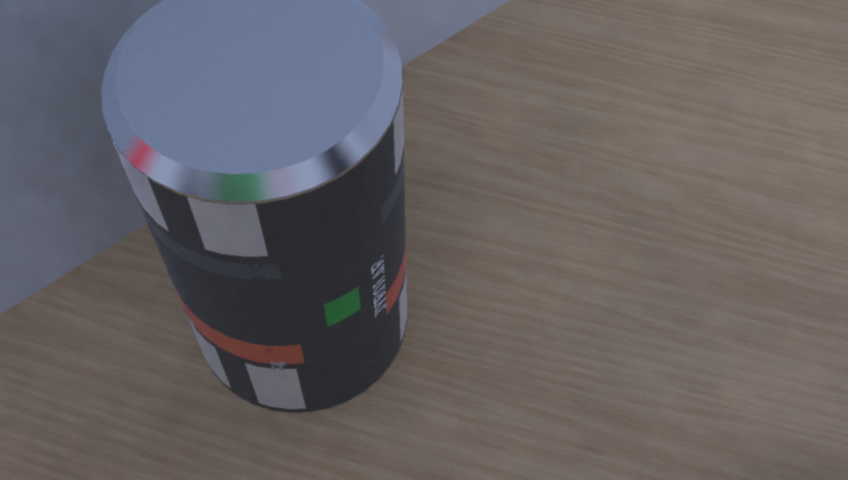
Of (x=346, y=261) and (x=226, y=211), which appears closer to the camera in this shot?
(x=226, y=211)

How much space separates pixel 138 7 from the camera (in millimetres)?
271

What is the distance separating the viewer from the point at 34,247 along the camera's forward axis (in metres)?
0.310

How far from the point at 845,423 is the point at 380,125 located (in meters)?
0.184

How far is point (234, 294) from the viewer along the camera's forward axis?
0.237 metres

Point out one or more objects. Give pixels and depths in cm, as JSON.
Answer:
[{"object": "can", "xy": [271, 186], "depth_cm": 20.2}]

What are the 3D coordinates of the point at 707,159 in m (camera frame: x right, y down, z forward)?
(0.101, -0.029, 0.355)

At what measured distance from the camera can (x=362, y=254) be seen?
0.783ft

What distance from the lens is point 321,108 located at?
210 millimetres

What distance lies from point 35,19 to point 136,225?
0.324ft

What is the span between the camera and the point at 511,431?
30.1cm

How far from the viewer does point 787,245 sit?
33.6 centimetres

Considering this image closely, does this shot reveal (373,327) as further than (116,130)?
Yes

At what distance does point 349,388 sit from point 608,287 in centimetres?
9.4

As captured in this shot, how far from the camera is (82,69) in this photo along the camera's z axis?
273 millimetres

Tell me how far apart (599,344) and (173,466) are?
13.6 cm

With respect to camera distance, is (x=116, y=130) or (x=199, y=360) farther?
(x=199, y=360)

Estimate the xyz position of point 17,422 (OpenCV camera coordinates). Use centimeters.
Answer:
(-12.3, 5.5, 30.1)
